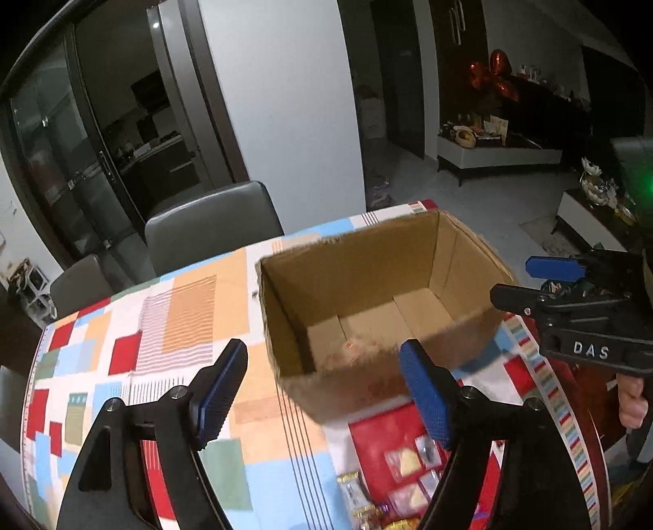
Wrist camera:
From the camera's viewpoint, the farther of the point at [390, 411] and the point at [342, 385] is the point at [390, 411].
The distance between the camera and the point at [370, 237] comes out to 283 millimeters.
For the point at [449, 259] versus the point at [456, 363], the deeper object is the point at [449, 259].
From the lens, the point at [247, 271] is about 489 millimeters away.
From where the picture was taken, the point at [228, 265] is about 512 millimeters away.
